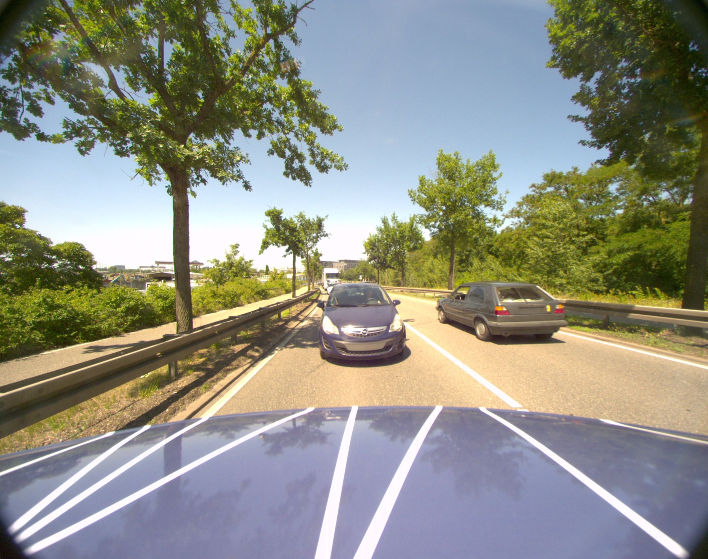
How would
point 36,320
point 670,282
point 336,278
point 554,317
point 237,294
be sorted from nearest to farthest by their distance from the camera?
point 554,317, point 36,320, point 237,294, point 670,282, point 336,278

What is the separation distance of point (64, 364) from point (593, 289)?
24.4 meters

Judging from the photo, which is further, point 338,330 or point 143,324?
point 143,324

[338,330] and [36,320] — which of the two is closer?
[338,330]

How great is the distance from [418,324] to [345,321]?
16.4ft

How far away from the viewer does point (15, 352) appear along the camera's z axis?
4.67m

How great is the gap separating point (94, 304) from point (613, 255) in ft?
92.0

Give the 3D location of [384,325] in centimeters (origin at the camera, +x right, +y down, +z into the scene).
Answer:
(54, 81, 468)

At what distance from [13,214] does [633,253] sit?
32.8 m

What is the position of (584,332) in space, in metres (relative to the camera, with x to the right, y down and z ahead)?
(3.72, 0.81, 4.03)

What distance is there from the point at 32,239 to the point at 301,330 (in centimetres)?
1044

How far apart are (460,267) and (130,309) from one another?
41.8m

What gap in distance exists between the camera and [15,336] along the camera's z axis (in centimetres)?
469

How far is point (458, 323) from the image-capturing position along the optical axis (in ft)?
22.8

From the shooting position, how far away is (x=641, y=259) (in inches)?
639

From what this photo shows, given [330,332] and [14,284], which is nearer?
[330,332]

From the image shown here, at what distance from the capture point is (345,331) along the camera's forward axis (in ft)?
14.5

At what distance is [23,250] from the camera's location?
8.59 m

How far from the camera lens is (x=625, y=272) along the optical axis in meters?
18.9

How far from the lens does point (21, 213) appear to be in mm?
9577

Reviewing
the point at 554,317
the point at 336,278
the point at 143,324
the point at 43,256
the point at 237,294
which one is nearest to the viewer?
the point at 554,317

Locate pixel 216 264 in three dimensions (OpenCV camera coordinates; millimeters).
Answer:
(-11989, -1528, 21396)

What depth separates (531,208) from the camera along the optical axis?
74.7 feet
